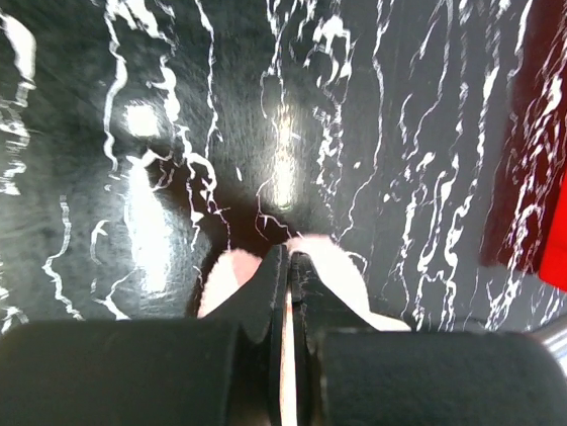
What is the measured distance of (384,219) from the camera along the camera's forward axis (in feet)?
1.145

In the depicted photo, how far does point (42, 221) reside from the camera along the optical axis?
0.705ft

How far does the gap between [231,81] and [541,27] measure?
0.336 metres

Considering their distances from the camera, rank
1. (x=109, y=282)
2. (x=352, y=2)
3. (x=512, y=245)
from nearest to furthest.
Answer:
(x=109, y=282) → (x=352, y=2) → (x=512, y=245)

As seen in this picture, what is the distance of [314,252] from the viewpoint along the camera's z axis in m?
0.320

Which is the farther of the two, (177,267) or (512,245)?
(512,245)

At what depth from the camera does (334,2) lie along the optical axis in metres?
0.259

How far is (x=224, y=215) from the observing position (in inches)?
10.58

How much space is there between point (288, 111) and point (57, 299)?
0.183 m

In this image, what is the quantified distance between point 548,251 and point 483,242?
151mm

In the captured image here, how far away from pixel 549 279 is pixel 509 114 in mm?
264

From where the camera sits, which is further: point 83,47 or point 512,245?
point 512,245

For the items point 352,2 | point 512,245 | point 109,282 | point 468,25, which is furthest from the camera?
point 512,245

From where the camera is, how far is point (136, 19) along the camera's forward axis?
206 millimetres

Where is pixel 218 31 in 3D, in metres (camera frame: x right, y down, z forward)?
(-0.038, -0.106, 0.229)

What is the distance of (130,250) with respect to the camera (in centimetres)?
24.4

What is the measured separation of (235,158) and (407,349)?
0.236m

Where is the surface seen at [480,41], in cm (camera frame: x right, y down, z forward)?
(17.6, -15.3, 34.1)

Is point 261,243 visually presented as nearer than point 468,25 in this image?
Yes

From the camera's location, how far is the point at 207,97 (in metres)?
0.238

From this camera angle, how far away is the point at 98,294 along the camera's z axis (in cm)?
24.3

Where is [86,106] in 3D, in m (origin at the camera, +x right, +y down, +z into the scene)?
(-0.104, -0.056, 0.208)

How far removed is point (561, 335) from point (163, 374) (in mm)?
834
